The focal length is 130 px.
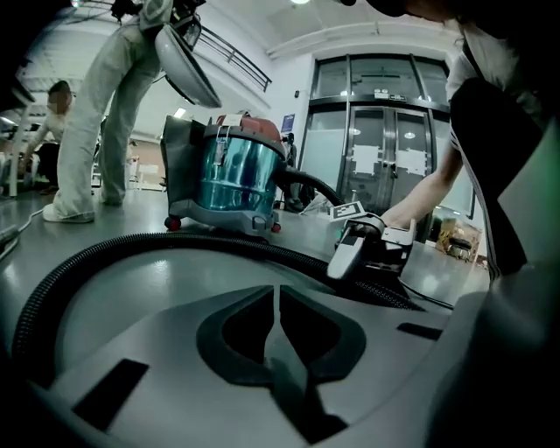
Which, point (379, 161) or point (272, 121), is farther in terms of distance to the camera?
point (272, 121)

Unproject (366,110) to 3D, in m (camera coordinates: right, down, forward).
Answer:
(1.839, -2.330, 1.964)

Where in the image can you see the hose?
(131,248)

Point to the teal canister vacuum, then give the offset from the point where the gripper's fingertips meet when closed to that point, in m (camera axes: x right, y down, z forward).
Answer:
(232,175), offset (-0.145, -0.192, 0.260)

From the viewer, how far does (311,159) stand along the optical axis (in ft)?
9.23

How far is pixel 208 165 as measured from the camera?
1.202 ft

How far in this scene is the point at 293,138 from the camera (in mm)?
2434

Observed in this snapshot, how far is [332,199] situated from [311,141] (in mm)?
3008

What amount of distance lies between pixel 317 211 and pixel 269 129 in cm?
205.0

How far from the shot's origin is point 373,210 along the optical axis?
212.9 centimetres

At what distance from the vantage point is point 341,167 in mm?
2349

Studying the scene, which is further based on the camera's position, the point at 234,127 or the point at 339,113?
the point at 339,113

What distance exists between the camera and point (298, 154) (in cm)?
282.3

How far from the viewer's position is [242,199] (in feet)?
1.29

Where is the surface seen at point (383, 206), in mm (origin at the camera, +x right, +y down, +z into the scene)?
(1909, -284, 2015)

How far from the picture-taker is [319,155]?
2693 mm

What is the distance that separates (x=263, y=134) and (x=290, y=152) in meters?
2.36

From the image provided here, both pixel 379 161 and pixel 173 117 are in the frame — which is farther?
pixel 379 161

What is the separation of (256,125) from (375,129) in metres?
2.94
